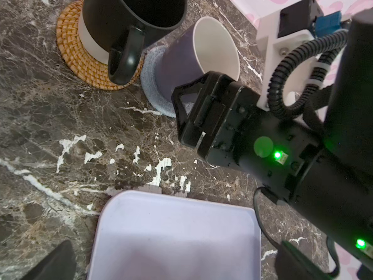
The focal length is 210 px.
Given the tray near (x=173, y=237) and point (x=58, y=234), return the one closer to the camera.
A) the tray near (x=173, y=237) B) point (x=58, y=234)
B) point (x=58, y=234)
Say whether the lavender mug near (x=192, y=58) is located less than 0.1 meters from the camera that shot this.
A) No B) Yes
A) No
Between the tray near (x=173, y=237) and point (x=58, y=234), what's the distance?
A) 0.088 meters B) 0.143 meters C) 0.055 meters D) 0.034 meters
B) 0.143 meters
